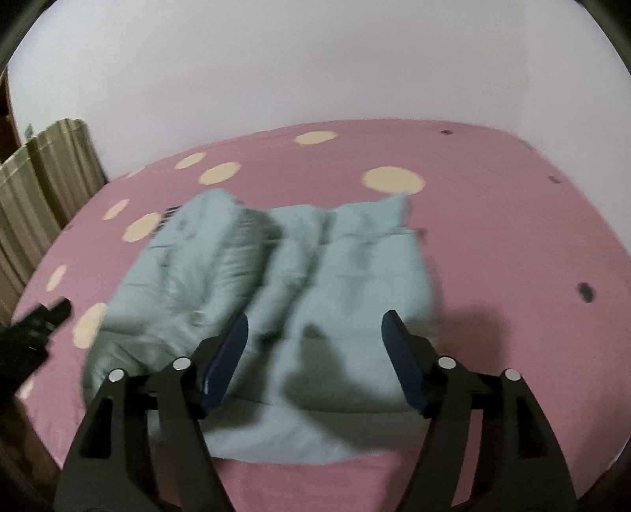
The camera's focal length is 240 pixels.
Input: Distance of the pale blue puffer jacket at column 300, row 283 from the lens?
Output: 7.9 in
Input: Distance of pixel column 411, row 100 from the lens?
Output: 23.8 in
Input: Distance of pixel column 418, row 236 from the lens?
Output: 12.2 in
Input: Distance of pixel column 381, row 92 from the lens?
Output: 23.6 in
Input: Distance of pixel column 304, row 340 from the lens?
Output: 6.5 in
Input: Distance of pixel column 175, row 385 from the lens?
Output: 2.4 in
